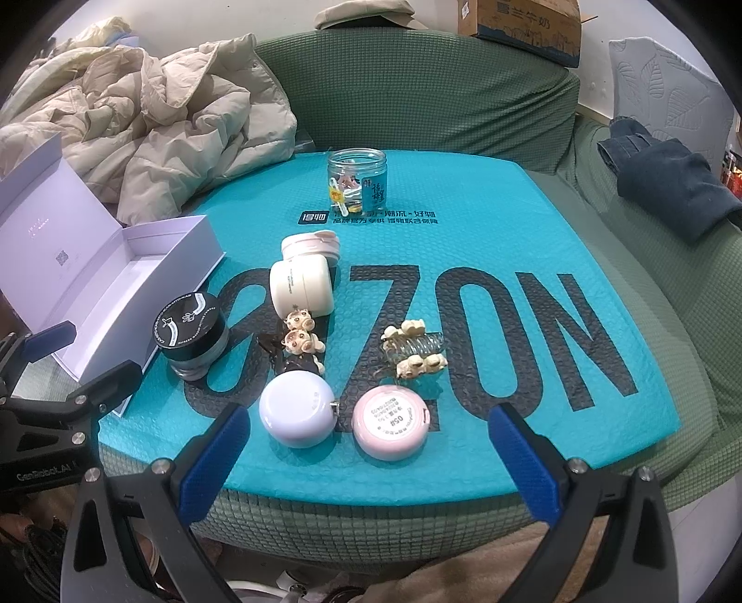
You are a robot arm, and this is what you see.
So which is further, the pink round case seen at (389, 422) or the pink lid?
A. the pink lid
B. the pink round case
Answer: A. the pink lid
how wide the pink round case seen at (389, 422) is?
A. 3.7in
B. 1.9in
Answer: B. 1.9in
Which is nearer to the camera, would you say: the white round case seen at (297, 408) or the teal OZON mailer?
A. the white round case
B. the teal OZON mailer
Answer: A. the white round case
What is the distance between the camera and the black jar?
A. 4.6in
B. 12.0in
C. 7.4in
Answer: C. 7.4in
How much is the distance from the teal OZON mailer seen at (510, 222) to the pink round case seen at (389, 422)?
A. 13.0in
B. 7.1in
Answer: A. 13.0in
